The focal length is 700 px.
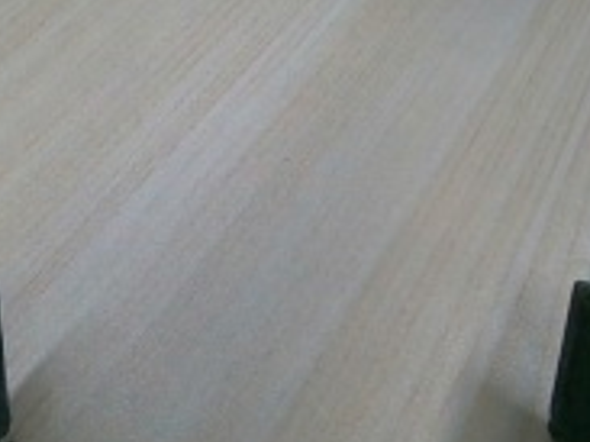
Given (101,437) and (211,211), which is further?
(211,211)

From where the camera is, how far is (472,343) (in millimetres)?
112

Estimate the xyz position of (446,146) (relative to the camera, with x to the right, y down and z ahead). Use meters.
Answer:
(0.027, -0.013, 0.133)

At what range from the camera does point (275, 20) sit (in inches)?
5.77

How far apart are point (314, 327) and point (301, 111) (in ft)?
0.145

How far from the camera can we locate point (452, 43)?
5.79 inches

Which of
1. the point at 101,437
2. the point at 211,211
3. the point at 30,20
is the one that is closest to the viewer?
the point at 101,437

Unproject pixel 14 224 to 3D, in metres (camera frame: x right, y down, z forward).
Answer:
(-0.048, 0.000, 0.115)

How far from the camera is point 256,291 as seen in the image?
0.371 feet

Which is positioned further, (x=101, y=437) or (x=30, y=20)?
(x=30, y=20)

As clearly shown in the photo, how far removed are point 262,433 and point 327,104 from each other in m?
0.064

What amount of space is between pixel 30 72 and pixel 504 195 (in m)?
0.091

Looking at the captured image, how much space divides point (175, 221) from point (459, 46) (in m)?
0.069

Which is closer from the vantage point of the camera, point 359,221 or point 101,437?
point 101,437

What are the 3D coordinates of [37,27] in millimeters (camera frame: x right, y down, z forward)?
(-52, -39, 140)

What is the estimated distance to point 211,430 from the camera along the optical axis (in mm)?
100

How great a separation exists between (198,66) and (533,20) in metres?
0.070

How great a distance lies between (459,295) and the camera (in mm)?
116

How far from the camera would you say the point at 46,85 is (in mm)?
132

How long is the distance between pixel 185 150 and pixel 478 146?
5.3 cm

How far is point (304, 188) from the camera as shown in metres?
0.125

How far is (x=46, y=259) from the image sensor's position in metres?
0.112

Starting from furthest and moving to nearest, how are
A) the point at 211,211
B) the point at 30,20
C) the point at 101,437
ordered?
the point at 30,20, the point at 211,211, the point at 101,437
